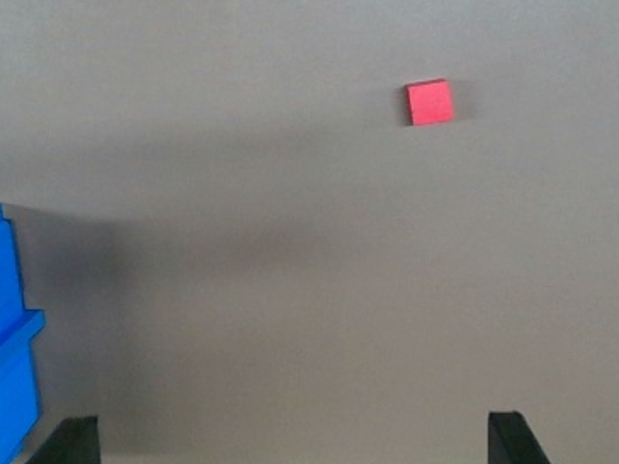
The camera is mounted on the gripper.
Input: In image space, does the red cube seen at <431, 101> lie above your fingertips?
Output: yes
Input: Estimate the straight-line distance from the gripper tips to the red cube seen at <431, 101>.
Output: around 445 millimeters
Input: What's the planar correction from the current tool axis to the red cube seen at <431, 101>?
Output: right 95 millimeters, up 86 millimeters
